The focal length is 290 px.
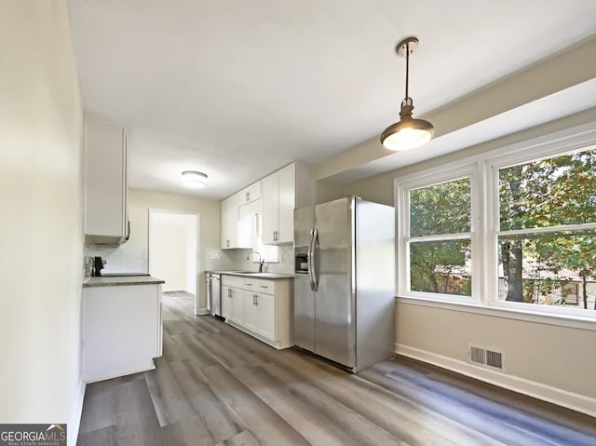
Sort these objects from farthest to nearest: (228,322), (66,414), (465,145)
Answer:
1. (228,322)
2. (465,145)
3. (66,414)

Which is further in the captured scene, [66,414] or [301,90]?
[301,90]

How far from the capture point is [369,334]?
3.05 metres

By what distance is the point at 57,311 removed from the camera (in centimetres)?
137

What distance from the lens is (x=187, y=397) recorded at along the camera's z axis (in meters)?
2.39

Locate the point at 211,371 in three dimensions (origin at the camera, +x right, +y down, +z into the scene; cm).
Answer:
(-87, 150, 290)

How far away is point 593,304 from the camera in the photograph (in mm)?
2213

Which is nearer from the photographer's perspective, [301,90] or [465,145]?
[301,90]

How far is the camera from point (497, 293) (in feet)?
8.91

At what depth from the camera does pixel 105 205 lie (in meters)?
2.78

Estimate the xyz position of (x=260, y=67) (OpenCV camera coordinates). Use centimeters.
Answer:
(-26, -109, 201)

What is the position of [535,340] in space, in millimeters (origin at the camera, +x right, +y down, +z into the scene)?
(1958, 969, 2379)

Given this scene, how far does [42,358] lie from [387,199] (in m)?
3.47

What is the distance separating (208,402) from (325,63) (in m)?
2.70

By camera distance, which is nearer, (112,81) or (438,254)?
(112,81)

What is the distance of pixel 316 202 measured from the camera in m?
4.16

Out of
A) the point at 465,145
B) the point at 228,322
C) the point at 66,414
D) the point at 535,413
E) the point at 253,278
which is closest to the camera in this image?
the point at 66,414

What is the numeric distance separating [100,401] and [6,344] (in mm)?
2155

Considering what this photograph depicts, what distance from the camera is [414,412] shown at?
213cm

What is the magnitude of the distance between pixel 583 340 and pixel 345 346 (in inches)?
73.2

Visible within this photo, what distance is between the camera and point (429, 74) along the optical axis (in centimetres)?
208

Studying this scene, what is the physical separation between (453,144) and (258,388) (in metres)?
2.90

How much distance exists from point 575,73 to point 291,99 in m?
1.90
